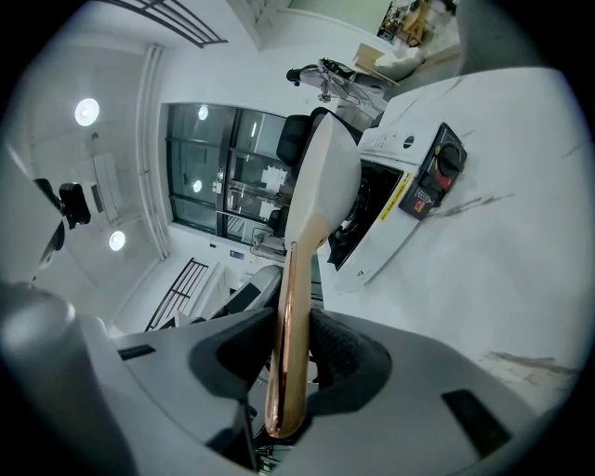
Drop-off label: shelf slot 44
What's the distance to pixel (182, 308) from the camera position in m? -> 3.12 meters.
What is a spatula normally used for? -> It is normally used for turning, stirring or scraping food.
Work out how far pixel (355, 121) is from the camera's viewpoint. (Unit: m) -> 1.88 meters.
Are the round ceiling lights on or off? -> The round ceiling lights are on.
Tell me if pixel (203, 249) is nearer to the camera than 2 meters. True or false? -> False.
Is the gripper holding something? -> Yes, it is.
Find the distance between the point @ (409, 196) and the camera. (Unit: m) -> 0.16 meters.
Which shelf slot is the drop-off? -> The drop-off is shelf slot 44.
